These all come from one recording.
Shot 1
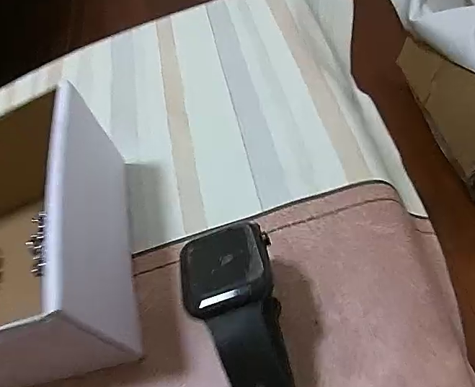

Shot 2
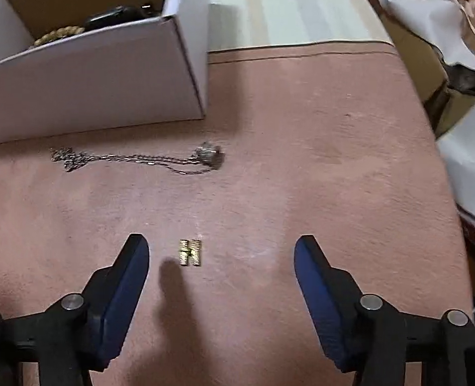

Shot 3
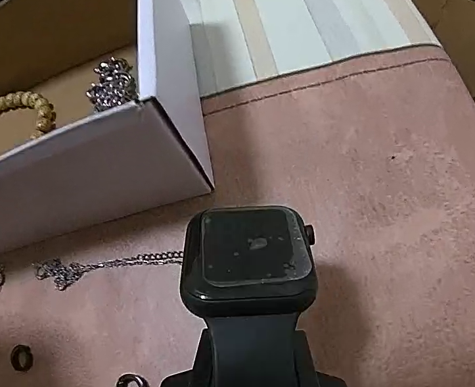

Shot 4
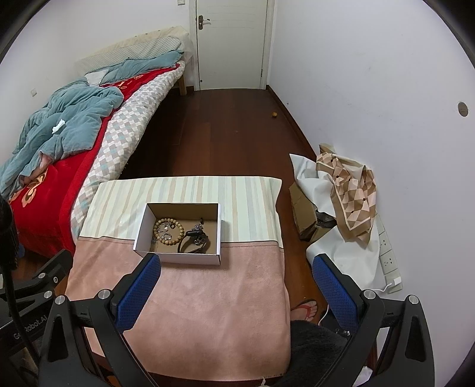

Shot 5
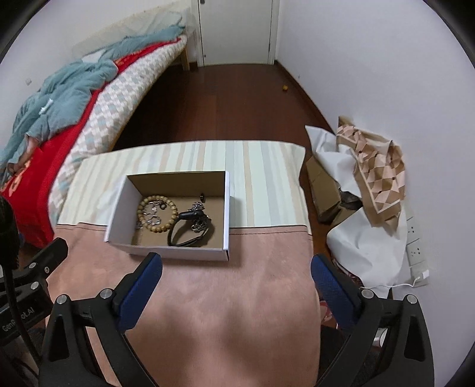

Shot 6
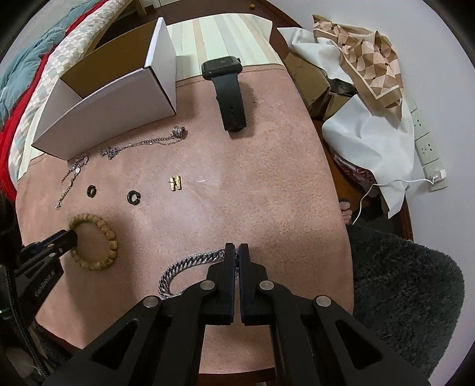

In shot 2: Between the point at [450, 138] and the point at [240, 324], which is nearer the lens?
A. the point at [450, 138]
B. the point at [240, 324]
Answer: B
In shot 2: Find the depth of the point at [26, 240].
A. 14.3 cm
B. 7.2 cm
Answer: A
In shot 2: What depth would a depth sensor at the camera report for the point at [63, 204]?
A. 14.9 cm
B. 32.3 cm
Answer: A
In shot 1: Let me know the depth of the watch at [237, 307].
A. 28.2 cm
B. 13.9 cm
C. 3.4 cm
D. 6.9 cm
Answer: B
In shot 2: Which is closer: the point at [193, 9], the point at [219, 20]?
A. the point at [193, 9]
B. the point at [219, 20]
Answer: A
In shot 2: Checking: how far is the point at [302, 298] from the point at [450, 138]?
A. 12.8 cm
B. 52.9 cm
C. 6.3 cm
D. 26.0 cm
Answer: B
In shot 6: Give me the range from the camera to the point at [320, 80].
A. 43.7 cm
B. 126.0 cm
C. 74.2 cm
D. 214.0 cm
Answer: A
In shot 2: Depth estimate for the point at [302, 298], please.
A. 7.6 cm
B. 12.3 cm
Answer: B
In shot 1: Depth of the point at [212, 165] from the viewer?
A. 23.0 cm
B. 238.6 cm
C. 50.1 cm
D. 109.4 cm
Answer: A
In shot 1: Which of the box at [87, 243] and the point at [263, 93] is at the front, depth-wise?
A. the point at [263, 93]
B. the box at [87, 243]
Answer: B
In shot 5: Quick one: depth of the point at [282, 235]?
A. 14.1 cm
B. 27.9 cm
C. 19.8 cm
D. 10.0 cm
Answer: B
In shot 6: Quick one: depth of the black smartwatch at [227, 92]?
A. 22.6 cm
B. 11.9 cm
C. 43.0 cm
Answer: B
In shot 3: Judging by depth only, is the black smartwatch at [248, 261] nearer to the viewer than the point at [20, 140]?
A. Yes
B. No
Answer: A
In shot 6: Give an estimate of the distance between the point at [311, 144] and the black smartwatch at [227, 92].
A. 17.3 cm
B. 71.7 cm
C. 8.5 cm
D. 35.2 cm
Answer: C
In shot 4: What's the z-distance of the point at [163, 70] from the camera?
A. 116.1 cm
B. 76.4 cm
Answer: A
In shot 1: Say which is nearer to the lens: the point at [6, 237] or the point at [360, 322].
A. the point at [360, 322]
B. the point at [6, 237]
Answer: A
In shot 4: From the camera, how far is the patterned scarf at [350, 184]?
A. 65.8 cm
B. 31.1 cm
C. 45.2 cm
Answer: A
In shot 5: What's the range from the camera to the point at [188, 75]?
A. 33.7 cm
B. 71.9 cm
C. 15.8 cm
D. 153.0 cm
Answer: D
